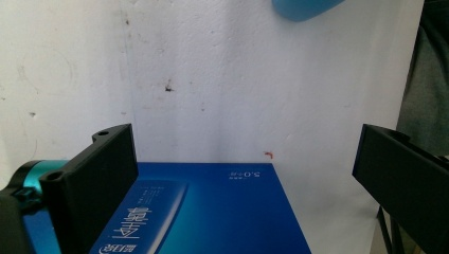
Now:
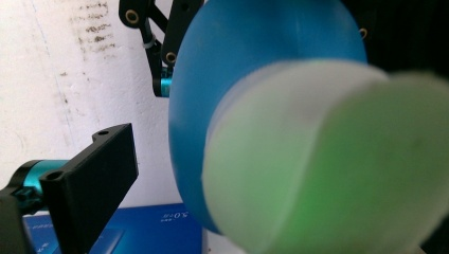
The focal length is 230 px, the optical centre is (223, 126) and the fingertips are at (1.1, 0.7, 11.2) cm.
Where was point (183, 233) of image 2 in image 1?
[260, 194]
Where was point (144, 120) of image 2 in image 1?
[217, 55]
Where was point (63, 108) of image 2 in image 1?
[122, 31]
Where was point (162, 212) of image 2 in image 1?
[227, 169]
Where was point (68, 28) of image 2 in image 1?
out of view
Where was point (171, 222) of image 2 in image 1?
[242, 181]
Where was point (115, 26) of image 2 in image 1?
out of view
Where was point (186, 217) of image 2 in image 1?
[259, 177]
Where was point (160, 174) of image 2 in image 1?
[226, 125]
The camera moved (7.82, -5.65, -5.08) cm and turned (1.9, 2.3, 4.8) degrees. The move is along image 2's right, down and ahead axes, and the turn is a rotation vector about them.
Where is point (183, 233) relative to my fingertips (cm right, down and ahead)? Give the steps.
Same point in image 1: (260, 194)
Lens distortion: small
Without the rotation = (260, 194) rotated by (-1.9, -2.3, -4.8) degrees = (257, 199)
Shift in x = 257 − 183 = 74 px
Pixels from centre = 257 − 223 = 34 px
Depth = (focal length × move right − pixels from centre × move ahead) ÷ shift = (230 × 7.82 − 34 × (-5.08)) ÷ 74 = (1798.6 − (-172.72)) ÷ 74 = 1971.32 ÷ 74 = 26.6 cm
Right of the camera = (x − centre x) × depth ÷ focal length = (183 − 223) × 26.6 ÷ 230 = -4.6 cm
Down from the camera = (y − centre y) × depth ÷ focal length = (233 − 126) × 26.6 ÷ 230 = 12.4 cm
From the fingertips = (right, down, depth) − fingertips = (-4.6, 12.4, 26.6) − (1.1, 0.7, 11.2) = (-5.7, 11.7, 15.4) cm
Would closing now pinch that exact spot? no
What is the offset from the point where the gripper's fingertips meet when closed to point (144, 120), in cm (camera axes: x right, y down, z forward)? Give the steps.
Same point in image 1: (217, 55)
Lens distortion: small
Without the rotation = (217, 55) rotated by (-1.9, -2.3, -4.8) degrees = (202, 64)
Shift in x = 202 − 144 = 58 px
Pixels from centre = 202 − 223 = -21 px
Depth = (focal length × move right − pixels from centre × move ahead) ÷ shift = (230 × 7.82 − (-21) × (-5.08)) ÷ 58 = (1798.6 − 106.68) ÷ 58 = 1691.92 ÷ 58 = 29.2 cm
Right of the camera = (x − centre x) × depth ÷ focal length = (144 − 223) × 29.2 ÷ 230 = -10.0 cm
Down from the camera = (y − centre y) × depth ÷ focal length = (120 − 126) × 29.2 ÷ 230 = -0.8 cm
From the fingertips = (right, down, depth) − fingertips = (-10.0, -0.8, 29.2) − (1.1, 0.7, 11.2) = (-11.1, -1.5, 18.0) cm
Would closing now pinch that exact spot? no
